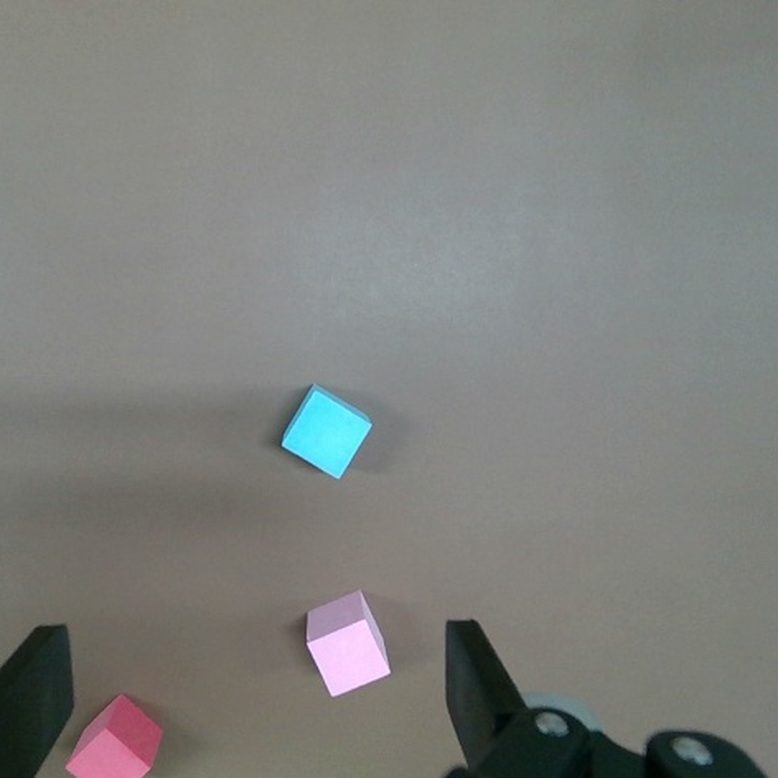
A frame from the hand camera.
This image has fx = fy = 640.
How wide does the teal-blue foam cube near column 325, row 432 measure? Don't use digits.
Six centimetres
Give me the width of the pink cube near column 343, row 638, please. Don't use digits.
Six centimetres
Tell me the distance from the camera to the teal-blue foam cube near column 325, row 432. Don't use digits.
Fifty-seven centimetres
